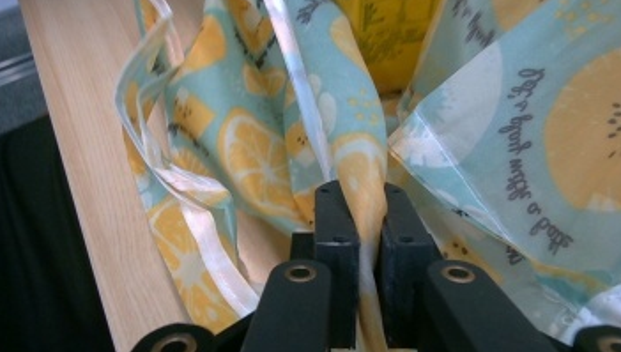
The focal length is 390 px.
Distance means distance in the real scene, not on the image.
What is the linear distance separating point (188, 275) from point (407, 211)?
100 millimetres

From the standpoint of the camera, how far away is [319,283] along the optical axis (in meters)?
0.067

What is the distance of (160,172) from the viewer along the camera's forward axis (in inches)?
6.76

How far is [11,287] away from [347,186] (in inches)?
9.40

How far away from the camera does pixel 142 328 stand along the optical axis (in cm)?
14.8

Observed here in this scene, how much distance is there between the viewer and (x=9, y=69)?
1.150 metres

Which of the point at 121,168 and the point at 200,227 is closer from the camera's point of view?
the point at 200,227

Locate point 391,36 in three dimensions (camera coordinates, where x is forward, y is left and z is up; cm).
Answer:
(17.1, -3.6, 6.2)

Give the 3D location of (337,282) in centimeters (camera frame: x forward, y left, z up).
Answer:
(7.7, -0.5, -2.2)

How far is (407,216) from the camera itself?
0.085m

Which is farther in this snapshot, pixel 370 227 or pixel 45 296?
pixel 45 296

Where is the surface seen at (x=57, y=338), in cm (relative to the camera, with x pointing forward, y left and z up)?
(21.9, 14.3, -9.2)

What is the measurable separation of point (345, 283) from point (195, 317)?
0.082 meters

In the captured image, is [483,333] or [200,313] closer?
[483,333]

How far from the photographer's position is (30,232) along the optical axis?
0.247 m

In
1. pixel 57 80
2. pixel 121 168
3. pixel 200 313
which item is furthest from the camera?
pixel 57 80

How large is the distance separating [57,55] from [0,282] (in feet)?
0.455

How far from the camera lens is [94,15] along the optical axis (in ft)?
0.827

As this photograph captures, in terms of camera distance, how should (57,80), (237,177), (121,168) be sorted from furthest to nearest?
(57,80) > (121,168) > (237,177)

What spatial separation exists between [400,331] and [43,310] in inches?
9.14

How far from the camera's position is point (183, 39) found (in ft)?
0.764

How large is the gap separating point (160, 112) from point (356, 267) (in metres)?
0.149

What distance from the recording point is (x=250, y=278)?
0.152 metres
